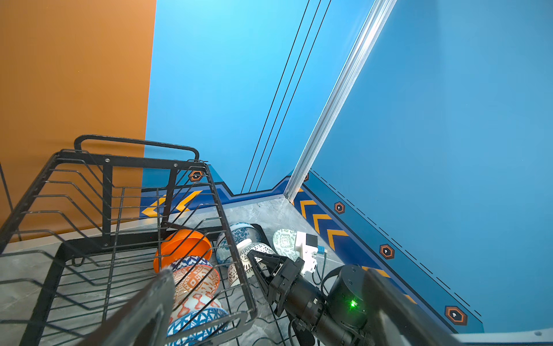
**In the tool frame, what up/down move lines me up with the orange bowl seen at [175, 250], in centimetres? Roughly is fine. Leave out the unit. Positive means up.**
-22

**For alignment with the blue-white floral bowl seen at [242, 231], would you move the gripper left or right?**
left

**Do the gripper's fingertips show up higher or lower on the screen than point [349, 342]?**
higher

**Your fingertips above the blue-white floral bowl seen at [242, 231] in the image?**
nope

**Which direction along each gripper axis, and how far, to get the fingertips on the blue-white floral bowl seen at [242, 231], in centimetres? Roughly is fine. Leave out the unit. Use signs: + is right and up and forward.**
-6, -26, 31

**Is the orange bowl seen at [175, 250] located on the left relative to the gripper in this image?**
yep

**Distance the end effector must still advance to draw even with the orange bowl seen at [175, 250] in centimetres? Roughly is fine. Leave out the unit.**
22

